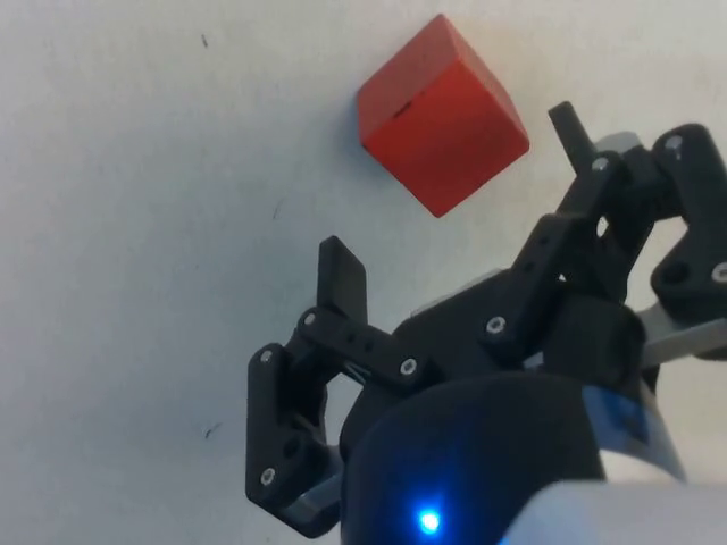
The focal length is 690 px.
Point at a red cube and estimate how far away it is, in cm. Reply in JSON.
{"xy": [440, 124], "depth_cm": 26.0}
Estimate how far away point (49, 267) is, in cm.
36.0
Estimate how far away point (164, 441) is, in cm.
44.6
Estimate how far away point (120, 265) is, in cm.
36.0
